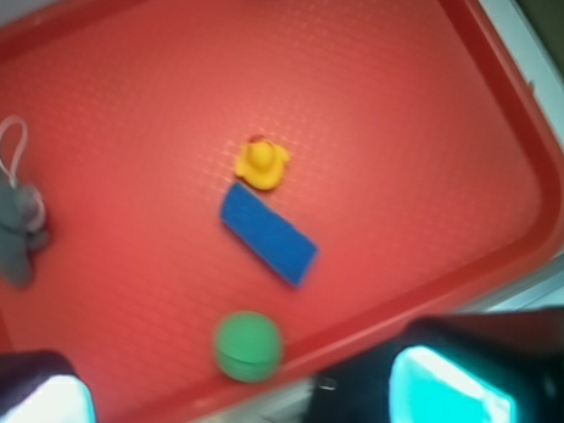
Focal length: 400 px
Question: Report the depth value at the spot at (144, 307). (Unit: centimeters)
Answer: 26.0

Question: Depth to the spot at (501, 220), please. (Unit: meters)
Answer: 0.284

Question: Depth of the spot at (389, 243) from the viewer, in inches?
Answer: 10.9

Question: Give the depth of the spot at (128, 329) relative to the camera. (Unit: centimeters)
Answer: 25.7

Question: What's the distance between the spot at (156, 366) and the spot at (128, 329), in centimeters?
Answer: 3.0

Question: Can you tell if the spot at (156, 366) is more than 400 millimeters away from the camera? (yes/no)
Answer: No.

